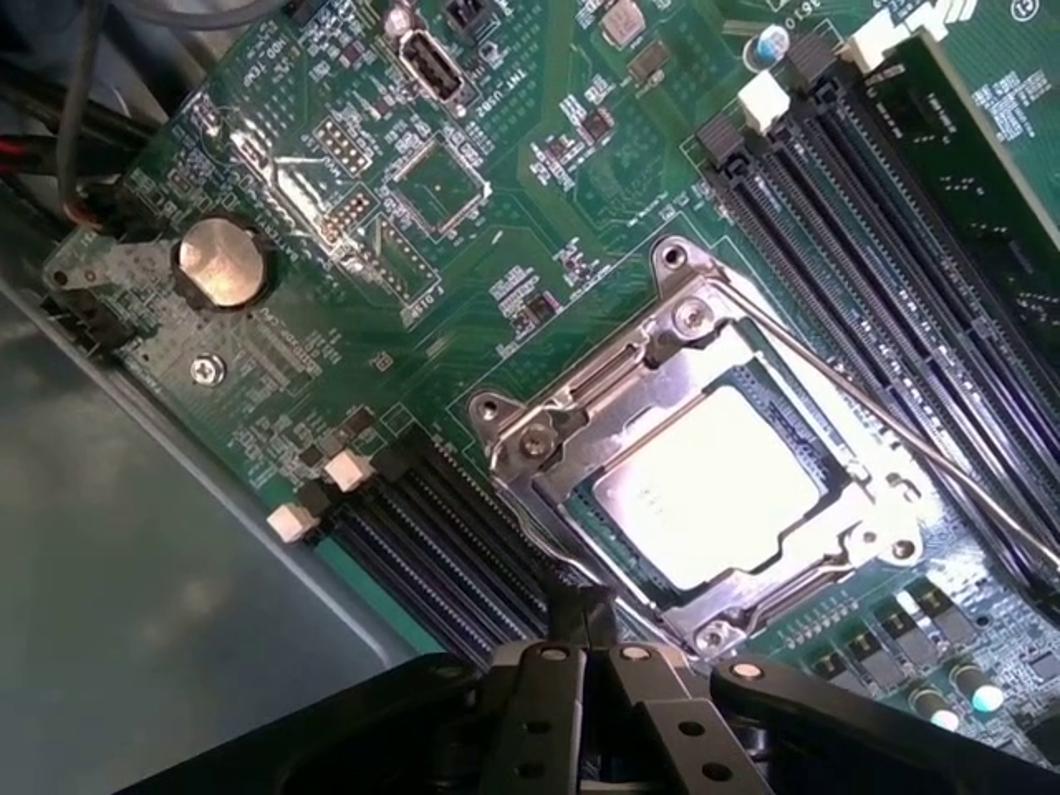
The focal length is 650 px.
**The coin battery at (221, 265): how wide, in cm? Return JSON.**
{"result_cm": 2.0}

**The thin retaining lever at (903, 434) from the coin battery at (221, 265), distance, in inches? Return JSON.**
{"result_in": 6.0}

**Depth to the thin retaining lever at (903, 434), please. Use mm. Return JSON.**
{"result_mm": 133}

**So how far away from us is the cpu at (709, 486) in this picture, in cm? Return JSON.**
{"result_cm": 15.4}

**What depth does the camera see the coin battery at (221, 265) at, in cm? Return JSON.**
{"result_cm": 14.8}

